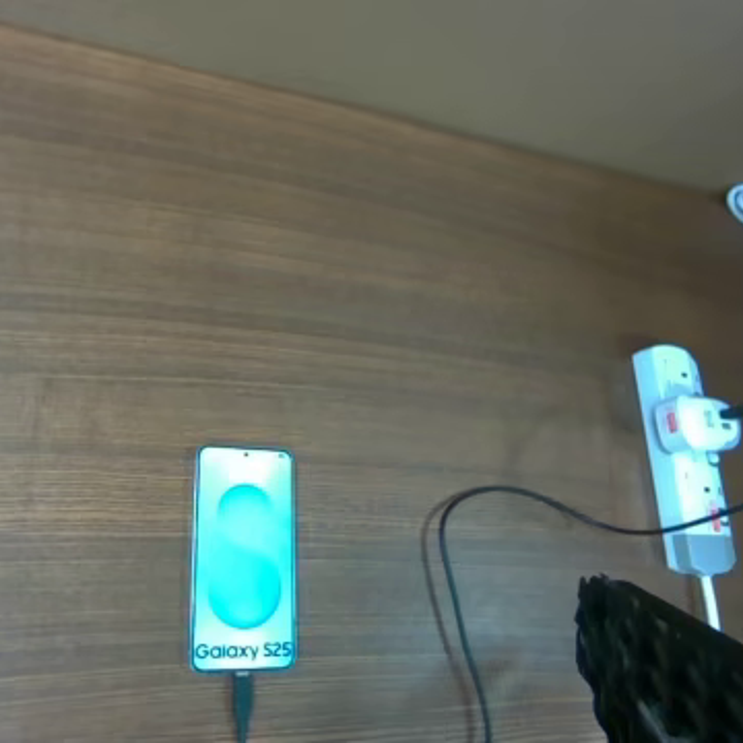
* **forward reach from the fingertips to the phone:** 29.3 centimeters
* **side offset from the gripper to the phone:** left: 2.4 centimeters
